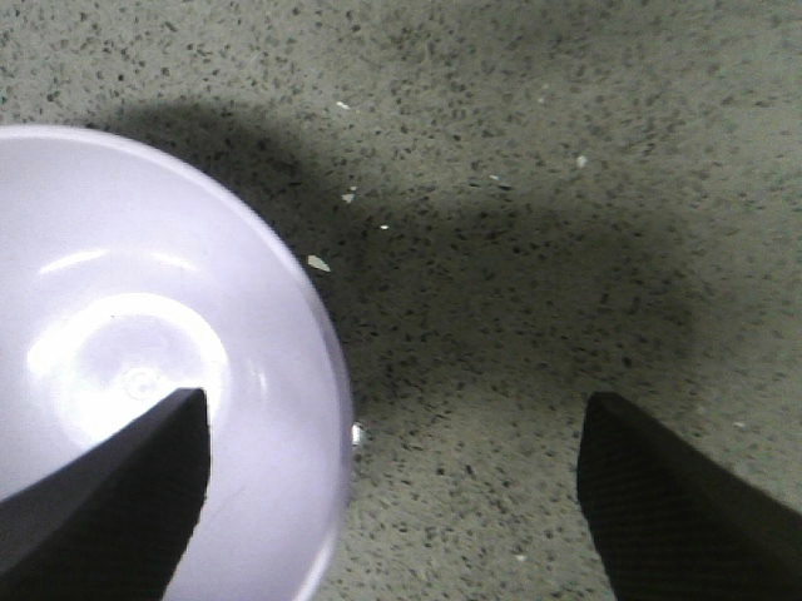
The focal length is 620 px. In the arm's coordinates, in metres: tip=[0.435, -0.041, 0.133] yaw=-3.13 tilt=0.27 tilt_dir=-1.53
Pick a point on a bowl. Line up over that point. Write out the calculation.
Bowl: at (148, 287)
Spot straight below the gripper: (398, 355)
Offset right in the image ≈ -0.072 m
Offset up in the image ≈ 0.021 m
Image right, in the arm's axes = (cos(yaw), sin(yaw)) = (cos(-3.13), sin(-3.13)) = (-1.000, -0.012)
Image up, in the arm's axes = (-sin(yaw), cos(yaw)) = (0.012, -1.000)
Move = offset right × image right + offset up × image up = -0.072 × (-1.000, -0.012) + 0.021 × (0.012, -1.000) = (0.072, -0.020) m
New position = tip + move = (0.435, -0.041) + (0.072, -0.020) = (0.507, -0.061) m
Length of the move = √(0.072² + (-0.020)²) = 0.075 m
Lined up before the move (within 0.02 m)? 0.075 ≥ 0.02, so no
